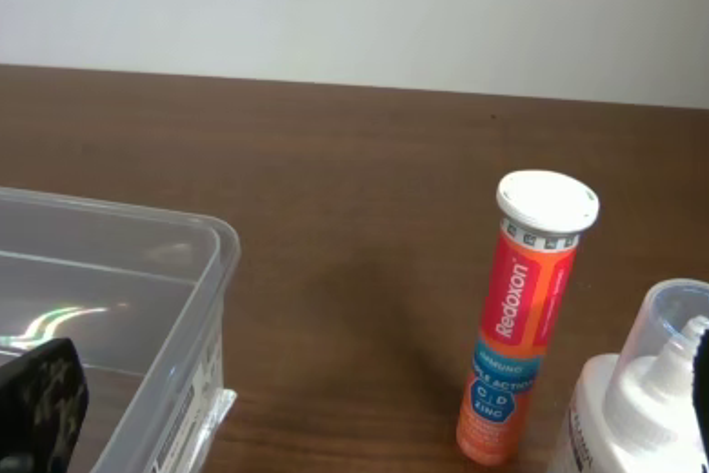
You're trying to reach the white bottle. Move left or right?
right

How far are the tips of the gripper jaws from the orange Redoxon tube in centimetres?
12.1cm

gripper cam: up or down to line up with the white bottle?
down

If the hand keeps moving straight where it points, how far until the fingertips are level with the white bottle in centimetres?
4.5cm

